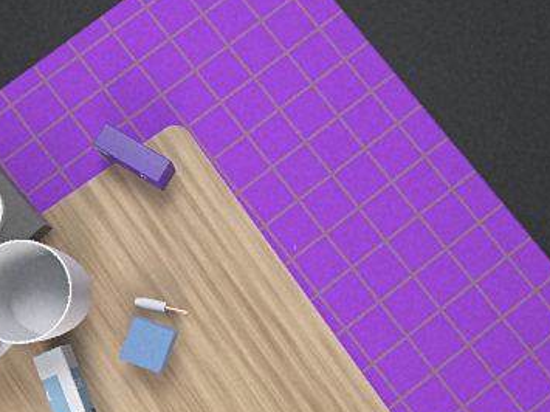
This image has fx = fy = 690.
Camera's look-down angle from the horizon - 81 deg
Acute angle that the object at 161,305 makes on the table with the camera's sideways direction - 12 deg
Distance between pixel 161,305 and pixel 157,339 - 4cm
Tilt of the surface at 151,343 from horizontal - 0 deg
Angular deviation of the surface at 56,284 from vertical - 90 deg
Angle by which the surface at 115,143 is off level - 0 deg
